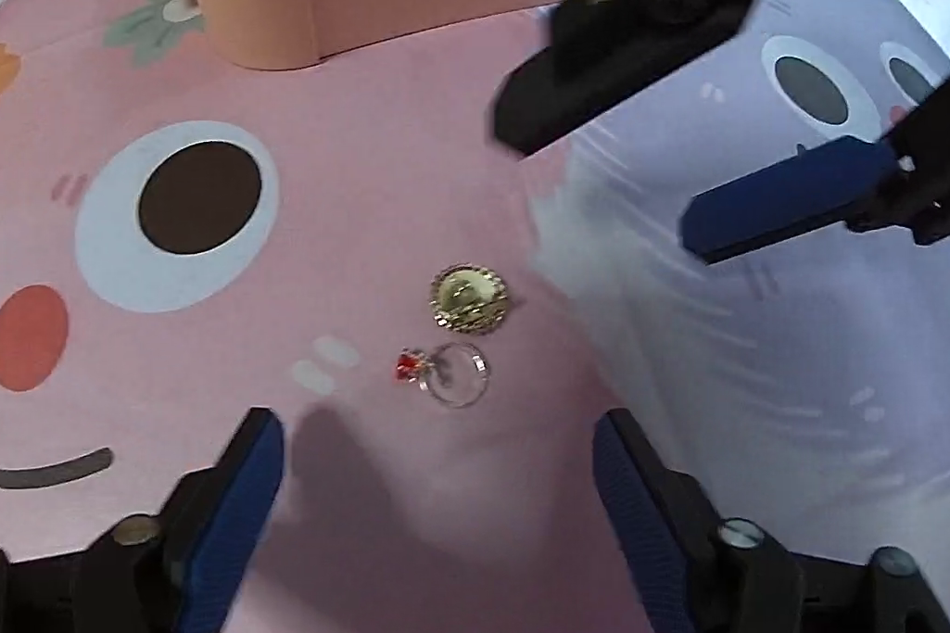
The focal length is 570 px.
- If the pink tray at column 287, row 7 were picked up and set down at the gold brooch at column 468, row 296, which way would it have moved across the image: left or right?
- Right.
- To drag the gold brooch across to the pink tray at column 287, row 7, does it go up or down in the image?
- Up.
- Is the gold brooch too wide for the jaws at an opening of 5 centimetres? True or false?
- False.
